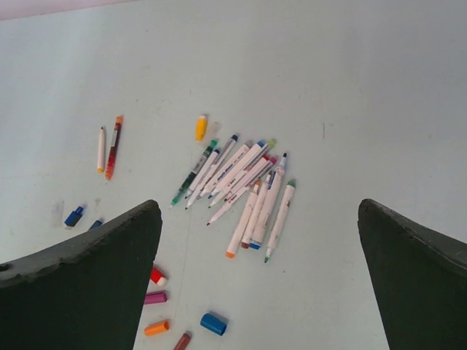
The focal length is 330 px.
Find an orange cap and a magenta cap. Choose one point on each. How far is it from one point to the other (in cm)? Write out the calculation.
Orange cap: at (158, 327), depth ≈ 43.0 cm
Magenta cap: at (154, 297), depth ≈ 44.5 cm
Difference in the image plane ≈ 3.4 cm
Depth difference = 44.5 − 43.0 = 1.5 cm
Distance = √(difference in the image plane² + depth difference²) = √(3.4² + 1.5²) = 3.7 cm
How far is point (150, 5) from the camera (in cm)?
67.5
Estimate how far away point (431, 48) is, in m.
0.48
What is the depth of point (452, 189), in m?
0.41
